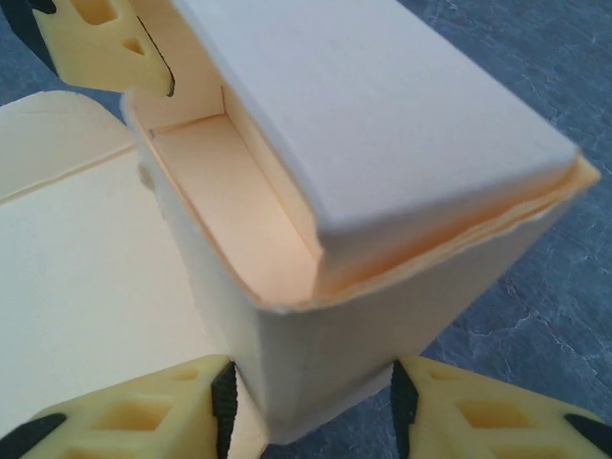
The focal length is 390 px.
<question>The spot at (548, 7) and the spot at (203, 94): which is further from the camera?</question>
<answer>The spot at (548, 7).</answer>
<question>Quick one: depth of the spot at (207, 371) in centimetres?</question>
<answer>8.0 centimetres.</answer>
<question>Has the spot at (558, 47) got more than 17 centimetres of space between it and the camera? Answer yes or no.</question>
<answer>Yes.</answer>
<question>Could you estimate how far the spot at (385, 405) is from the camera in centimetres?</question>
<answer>19.0 centimetres.</answer>
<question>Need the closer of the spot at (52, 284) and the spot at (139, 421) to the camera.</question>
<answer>The spot at (139, 421).</answer>
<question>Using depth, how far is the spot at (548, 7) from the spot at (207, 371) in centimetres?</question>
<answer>49.1 centimetres.</answer>
